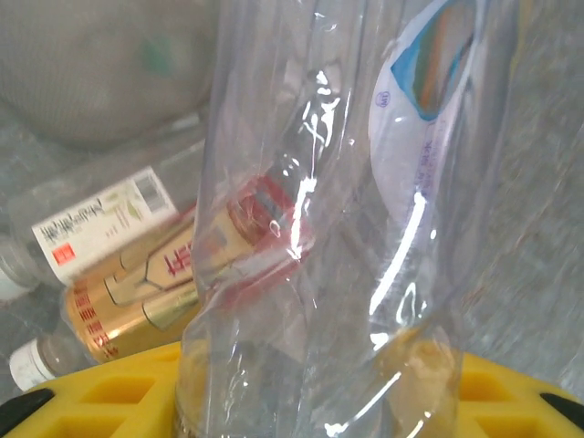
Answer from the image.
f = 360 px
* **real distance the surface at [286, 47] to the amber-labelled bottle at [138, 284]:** 14.6 centimeters.
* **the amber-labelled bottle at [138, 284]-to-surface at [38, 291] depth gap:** 5.6 centimeters.
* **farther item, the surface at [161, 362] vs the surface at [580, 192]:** The surface at [580, 192].
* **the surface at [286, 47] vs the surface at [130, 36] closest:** The surface at [286, 47].
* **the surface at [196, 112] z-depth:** 30.4 centimeters.
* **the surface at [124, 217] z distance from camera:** 22.4 centimeters.
